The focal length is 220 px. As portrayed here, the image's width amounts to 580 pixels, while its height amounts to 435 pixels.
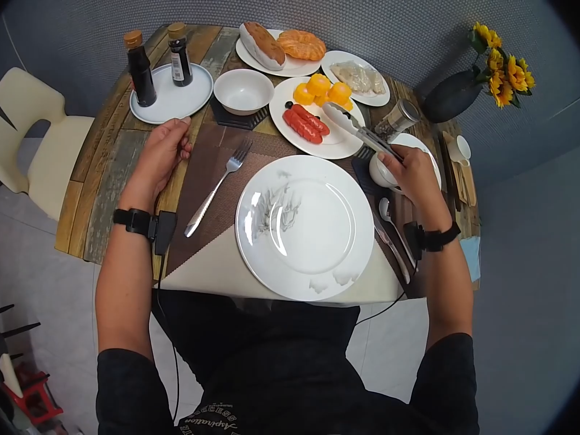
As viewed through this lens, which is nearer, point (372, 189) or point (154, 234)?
point (154, 234)

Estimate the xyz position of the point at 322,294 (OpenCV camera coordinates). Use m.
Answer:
(0.057, 0.131, 0.368)

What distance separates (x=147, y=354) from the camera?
24.2 centimetres

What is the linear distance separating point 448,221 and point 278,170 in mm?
308

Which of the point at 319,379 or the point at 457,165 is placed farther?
the point at 457,165

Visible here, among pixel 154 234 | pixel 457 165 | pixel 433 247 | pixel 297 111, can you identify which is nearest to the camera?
pixel 154 234

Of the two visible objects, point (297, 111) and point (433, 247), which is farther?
point (297, 111)

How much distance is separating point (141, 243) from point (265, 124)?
31.5cm

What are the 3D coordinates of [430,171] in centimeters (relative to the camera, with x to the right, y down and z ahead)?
(23.5, -7.6, 31.5)

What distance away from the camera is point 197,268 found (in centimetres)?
32.7

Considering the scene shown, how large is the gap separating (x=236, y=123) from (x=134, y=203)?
251mm

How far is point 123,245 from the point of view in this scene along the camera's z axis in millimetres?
239

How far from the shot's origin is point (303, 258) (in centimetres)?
37.0

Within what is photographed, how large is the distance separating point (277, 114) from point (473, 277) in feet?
2.45

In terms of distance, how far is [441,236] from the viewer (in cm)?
30.1

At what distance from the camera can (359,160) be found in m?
0.47

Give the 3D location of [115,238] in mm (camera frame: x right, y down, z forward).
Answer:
(-239, 29, 237)

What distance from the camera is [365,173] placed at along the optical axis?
0.46 meters

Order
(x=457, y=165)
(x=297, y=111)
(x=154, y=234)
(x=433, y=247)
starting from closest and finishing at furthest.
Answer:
(x=154, y=234) → (x=433, y=247) → (x=297, y=111) → (x=457, y=165)

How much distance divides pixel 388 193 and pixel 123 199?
1.646 ft

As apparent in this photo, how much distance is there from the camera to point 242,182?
14.72 inches

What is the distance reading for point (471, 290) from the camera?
0.29 metres

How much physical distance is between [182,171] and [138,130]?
5.71 inches
